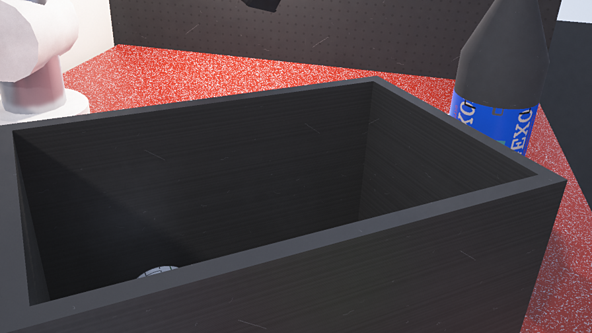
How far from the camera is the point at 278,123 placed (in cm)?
44.0

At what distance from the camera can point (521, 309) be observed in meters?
0.365

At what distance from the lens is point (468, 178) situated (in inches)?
14.99

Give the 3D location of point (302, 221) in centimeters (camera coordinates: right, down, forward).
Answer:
(0.6, 5.0, 49.9)

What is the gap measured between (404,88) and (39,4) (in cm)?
58.4

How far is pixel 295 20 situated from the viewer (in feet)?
3.358

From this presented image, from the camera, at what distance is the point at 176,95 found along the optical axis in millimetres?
883

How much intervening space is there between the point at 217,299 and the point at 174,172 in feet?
0.639

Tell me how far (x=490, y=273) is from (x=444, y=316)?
0.125 ft

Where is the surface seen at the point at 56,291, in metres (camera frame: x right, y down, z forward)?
(-0.183, 0.095, 0.417)

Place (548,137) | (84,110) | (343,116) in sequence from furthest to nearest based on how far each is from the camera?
(548,137) → (84,110) → (343,116)

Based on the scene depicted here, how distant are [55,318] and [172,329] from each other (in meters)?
0.049

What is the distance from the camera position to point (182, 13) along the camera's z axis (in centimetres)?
106.6

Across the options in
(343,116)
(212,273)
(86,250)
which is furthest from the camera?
(343,116)

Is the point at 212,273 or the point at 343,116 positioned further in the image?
the point at 343,116

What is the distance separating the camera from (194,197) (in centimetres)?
43.5

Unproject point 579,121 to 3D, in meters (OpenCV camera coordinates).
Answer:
(1.316, -0.210, 2.538)

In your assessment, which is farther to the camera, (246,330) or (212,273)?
(246,330)

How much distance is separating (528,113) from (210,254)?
0.303 m

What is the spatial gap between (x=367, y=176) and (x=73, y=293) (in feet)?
0.871

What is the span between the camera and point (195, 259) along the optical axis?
1.517ft

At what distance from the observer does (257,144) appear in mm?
439

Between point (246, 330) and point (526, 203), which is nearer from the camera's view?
point (246, 330)
